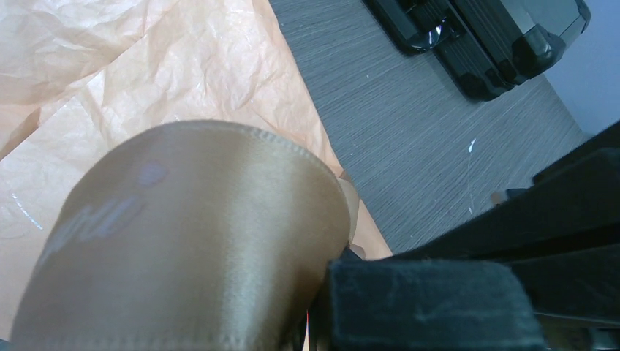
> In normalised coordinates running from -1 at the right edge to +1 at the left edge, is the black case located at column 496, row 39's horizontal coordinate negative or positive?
Negative.
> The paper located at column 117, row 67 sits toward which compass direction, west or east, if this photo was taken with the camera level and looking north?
West.
